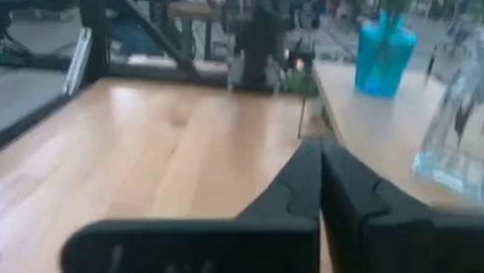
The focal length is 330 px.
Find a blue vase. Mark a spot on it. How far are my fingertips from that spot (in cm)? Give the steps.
Where the fingertips would meet: pixel (316, 156), depth ≈ 10.9 cm
Blue vase: pixel (384, 52), depth ≈ 39.2 cm
Ahead = object depth - fingertip depth = 39.2 - 10.9 = 28.3 cm
Right of the fingertips ≈ 11.0 cm
Down from the fingertips ≈ -7.6 cm
Total distance = √(ahead² + right² + down²) = √(28.3² + 11.0² + (-7.6)²) = 31.3 cm
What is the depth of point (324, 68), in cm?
49.8
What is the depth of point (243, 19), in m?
0.617
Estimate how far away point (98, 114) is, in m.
0.572
